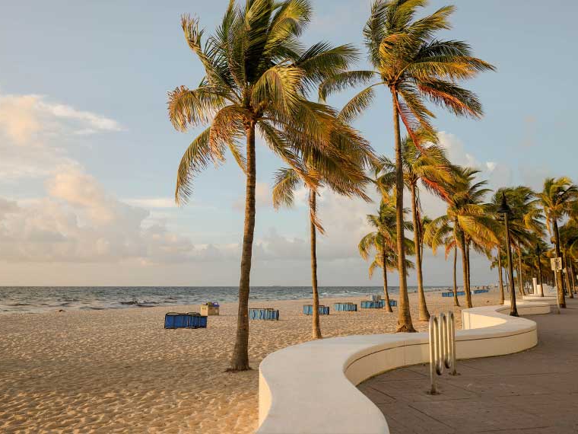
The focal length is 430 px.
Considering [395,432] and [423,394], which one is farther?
[423,394]

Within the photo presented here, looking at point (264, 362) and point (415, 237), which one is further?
point (415, 237)

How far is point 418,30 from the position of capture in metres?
14.1

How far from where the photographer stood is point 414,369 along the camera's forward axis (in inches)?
269

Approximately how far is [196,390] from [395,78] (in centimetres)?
1174

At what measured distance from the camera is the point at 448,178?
16.5 metres

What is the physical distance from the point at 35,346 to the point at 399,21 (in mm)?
17117

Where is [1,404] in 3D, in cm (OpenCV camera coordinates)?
(-531, 347, 787)

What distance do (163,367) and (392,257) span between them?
26.7 meters

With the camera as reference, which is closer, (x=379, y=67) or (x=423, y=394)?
(x=423, y=394)

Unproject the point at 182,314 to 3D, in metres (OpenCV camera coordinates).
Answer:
(-5.30, 4.87, 21.47)

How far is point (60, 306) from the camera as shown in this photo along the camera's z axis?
170 feet

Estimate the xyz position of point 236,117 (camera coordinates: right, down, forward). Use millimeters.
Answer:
(-1282, -2400, 10458)

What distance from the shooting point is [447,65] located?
13505mm

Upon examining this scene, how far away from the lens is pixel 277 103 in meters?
9.36

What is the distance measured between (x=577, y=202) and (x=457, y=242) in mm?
7445

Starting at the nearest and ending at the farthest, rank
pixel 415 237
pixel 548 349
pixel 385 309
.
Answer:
pixel 548 349 < pixel 415 237 < pixel 385 309

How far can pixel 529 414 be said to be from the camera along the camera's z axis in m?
4.57

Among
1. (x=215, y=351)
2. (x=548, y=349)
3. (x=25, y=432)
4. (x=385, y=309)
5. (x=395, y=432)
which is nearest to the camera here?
(x=395, y=432)

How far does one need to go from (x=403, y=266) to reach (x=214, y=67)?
8612 mm

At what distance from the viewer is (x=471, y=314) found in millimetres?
13448

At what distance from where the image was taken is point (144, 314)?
33.5 meters

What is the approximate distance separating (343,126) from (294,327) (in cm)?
1343
